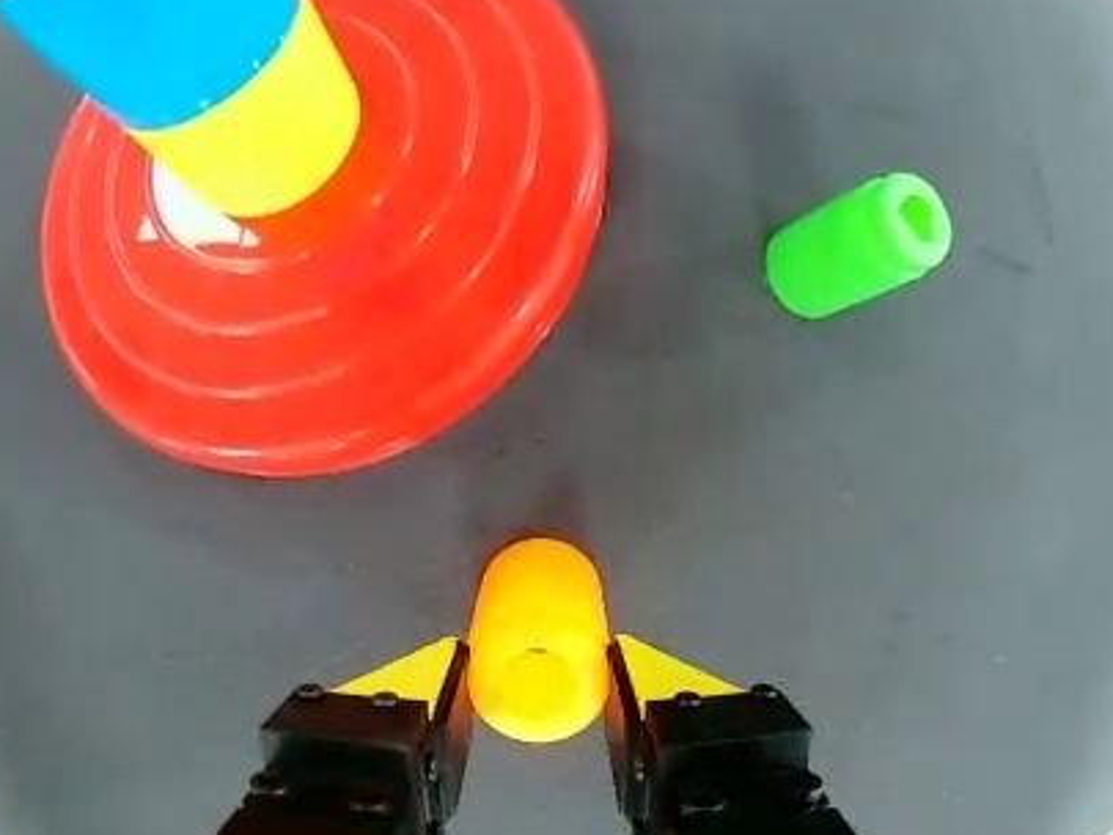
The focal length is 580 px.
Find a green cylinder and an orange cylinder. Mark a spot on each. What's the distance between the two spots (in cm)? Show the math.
Green cylinder: at (880, 234), depth ~ 10.6 cm
Orange cylinder: at (540, 630), depth ~ 9.9 cm
Gap across the image ~ 10.6 cm
Depth gap = 10.6 - 9.9 = 0.7 cm
Distance = sqrt(gap across the image**2 + depth gap**2) = sqrt(10.6**2 + 0.7**2) = 10.6 cm
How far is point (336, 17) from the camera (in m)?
0.12
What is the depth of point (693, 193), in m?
0.15
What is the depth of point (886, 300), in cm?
16.0
